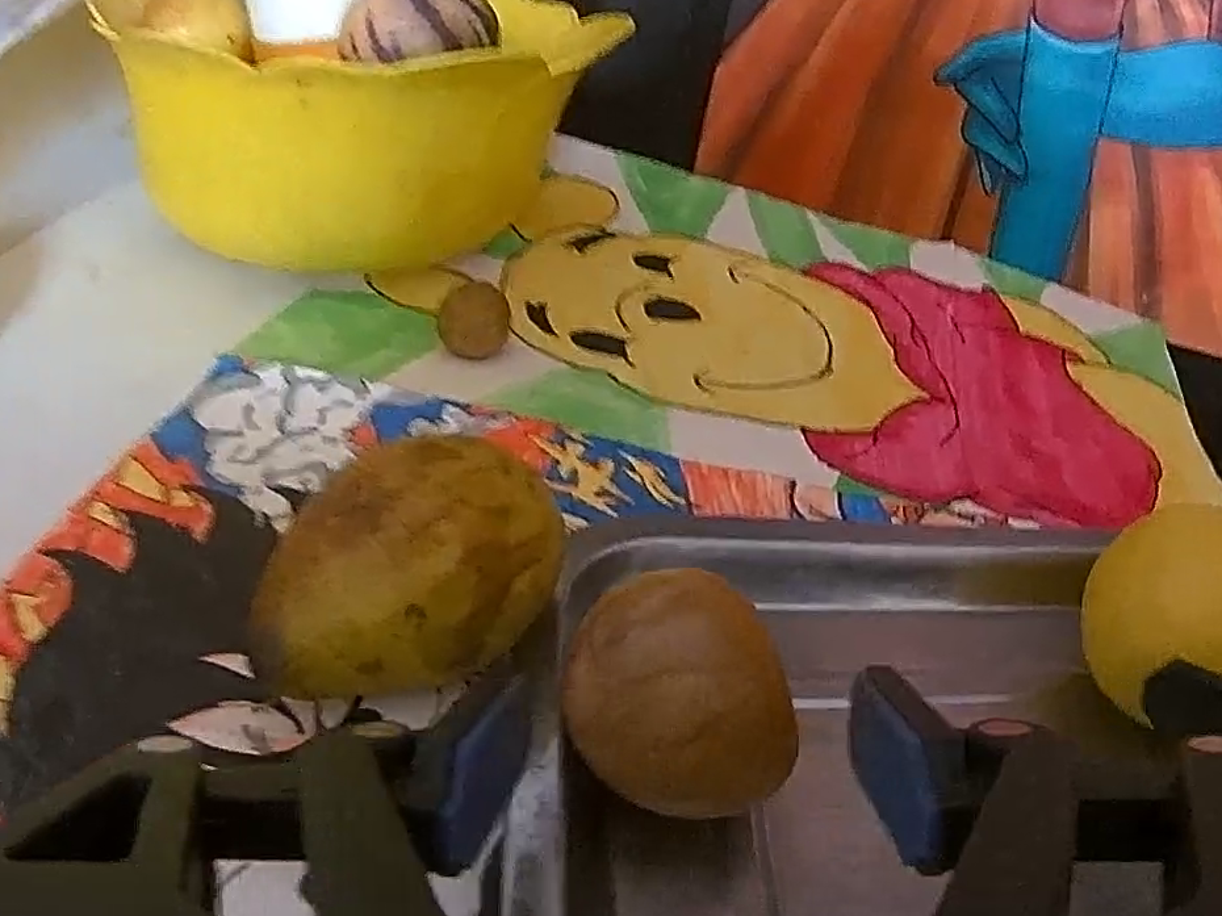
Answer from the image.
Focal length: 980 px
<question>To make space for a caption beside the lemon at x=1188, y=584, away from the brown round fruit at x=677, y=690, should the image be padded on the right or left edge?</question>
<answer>Right</answer>
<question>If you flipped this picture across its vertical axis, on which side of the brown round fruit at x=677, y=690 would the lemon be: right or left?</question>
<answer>Left</answer>
